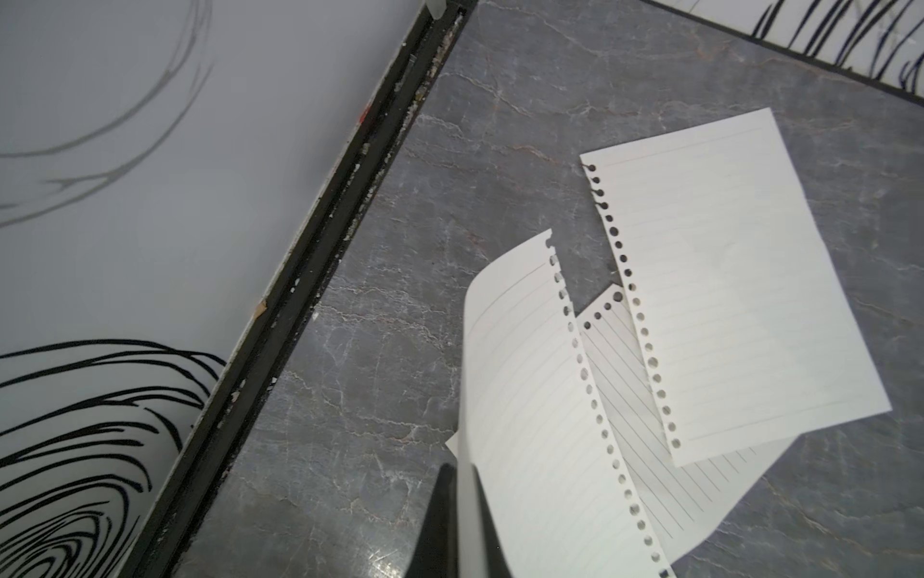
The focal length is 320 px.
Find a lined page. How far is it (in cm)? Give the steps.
Location: (758, 364)
Endpoints: (632, 314), (828, 254)
Apparent size = sqrt((828 - 632)^2 + (314 - 254)^2) = 205 px
Physical size ≈ 14.2 cm
Distance = focal length * physical size / apparent size = 320 * 14.2 / 205 = 22.2 cm
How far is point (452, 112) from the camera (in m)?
0.252
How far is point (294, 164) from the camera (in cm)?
25.5
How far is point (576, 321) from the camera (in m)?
0.221
